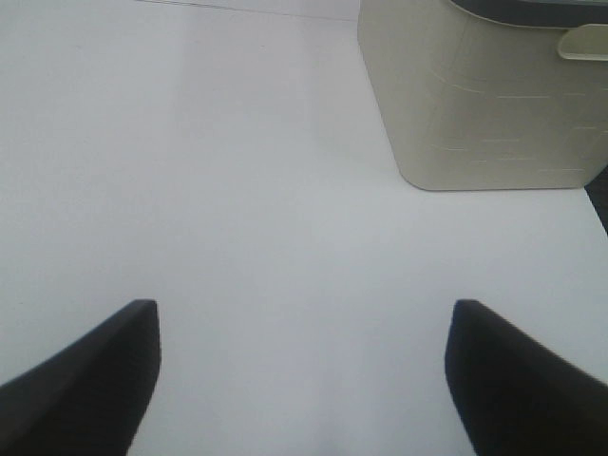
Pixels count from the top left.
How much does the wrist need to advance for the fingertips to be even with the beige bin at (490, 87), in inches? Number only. 11.3
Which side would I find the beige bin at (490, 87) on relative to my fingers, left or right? right
